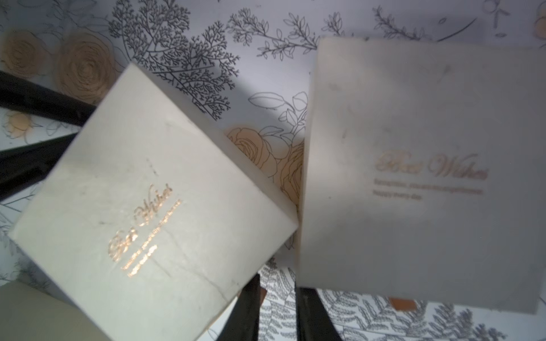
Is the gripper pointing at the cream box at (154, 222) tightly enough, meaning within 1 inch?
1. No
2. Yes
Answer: 1
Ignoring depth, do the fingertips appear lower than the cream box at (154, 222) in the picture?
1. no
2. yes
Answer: 2
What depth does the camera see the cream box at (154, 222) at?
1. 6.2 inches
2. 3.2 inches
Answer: 2
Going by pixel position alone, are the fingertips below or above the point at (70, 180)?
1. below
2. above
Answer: 1
